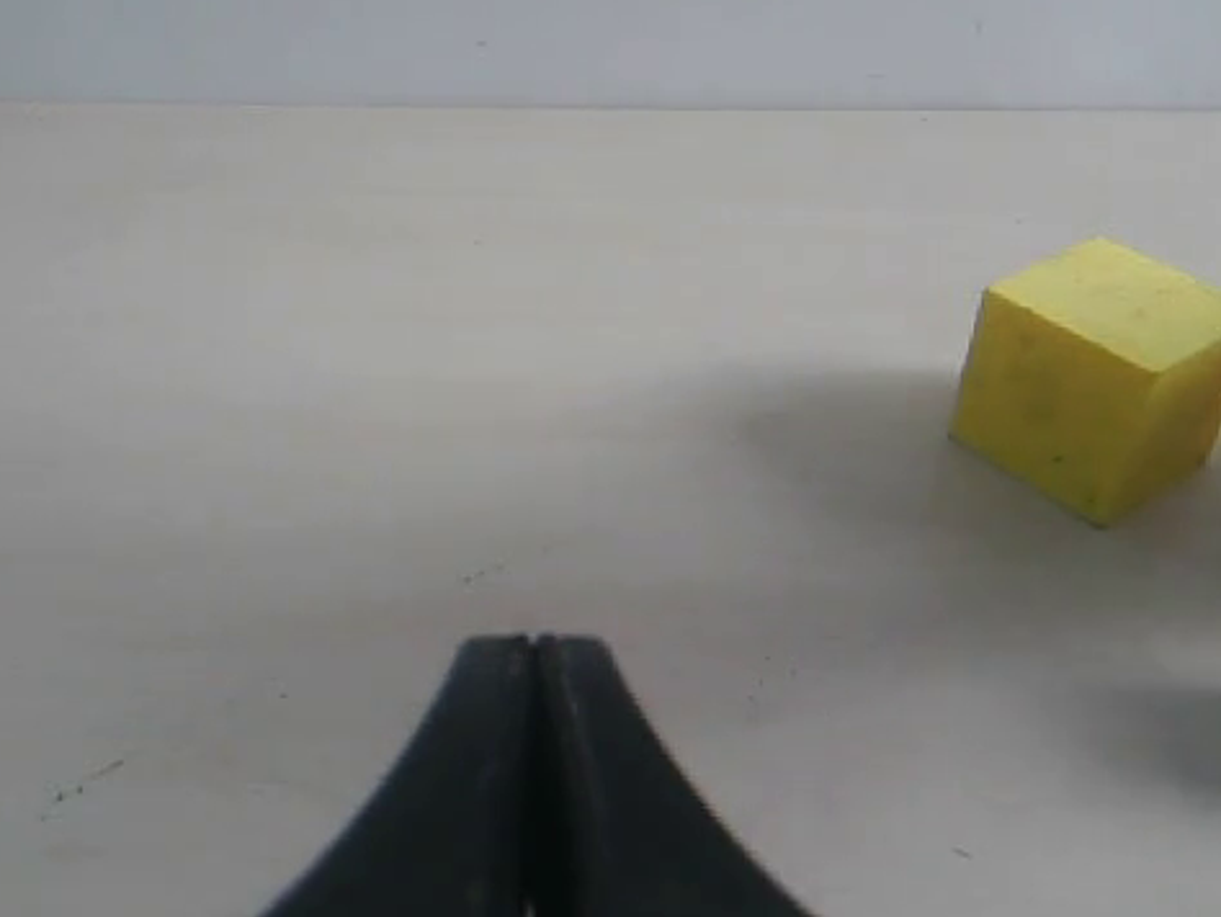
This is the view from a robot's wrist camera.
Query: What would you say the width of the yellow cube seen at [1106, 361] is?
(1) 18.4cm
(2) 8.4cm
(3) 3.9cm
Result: (2) 8.4cm
